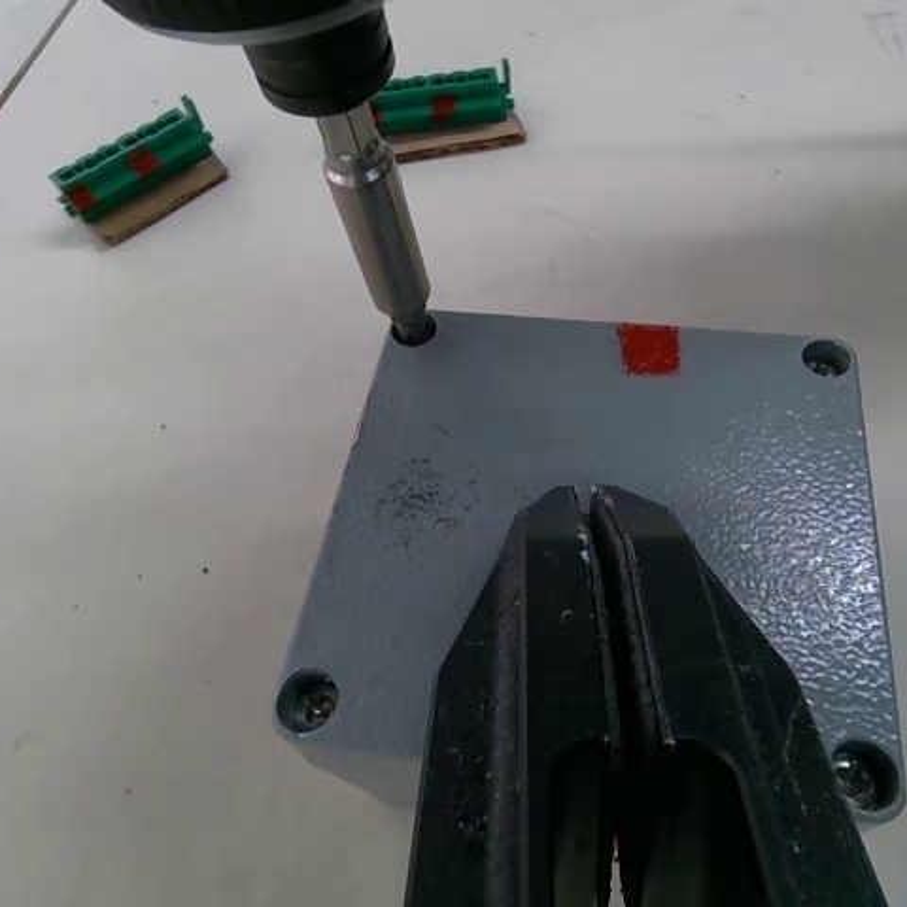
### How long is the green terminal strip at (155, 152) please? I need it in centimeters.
4.8 centimeters

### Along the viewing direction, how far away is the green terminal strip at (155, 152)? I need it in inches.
8.9 inches

